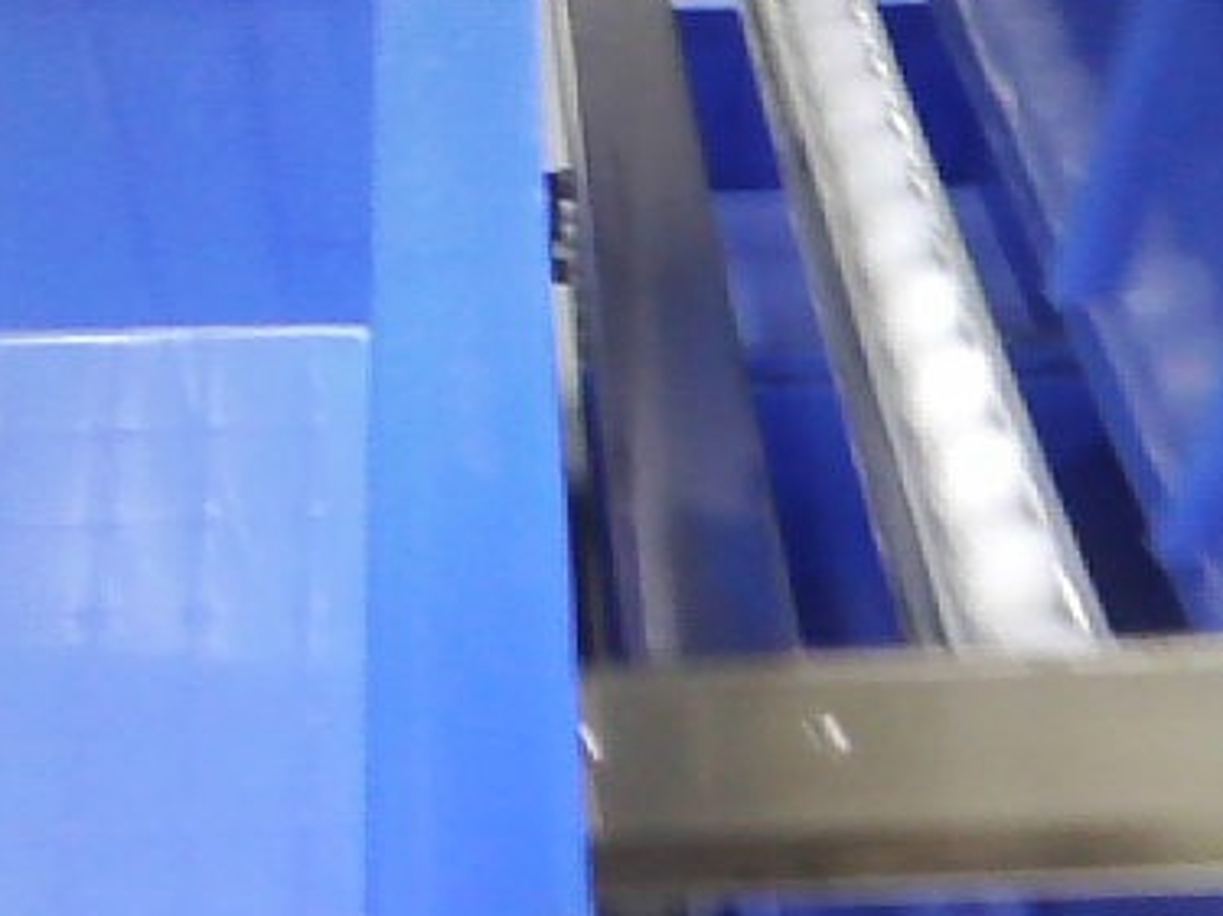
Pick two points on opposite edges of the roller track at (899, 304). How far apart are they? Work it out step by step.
Physical size ≈ 4.7 cm
Edges: (825, 332), (975, 276)
Apparent size = √((975 - 825)² + (332 - 276)²) = 160 px
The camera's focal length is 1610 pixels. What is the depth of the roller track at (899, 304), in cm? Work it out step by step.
Distance from the camera = focal length × physical size / apparent size = 1610 × 4.7 / 160 = 47.3 cm
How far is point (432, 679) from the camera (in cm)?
12.2
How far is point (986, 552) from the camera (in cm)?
41.5
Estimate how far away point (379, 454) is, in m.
0.153
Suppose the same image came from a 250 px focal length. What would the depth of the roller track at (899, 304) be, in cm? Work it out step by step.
Distance from the camera = focal length × physical size / apparent size = 250 × 4.7 / 160 = 7.3 cm
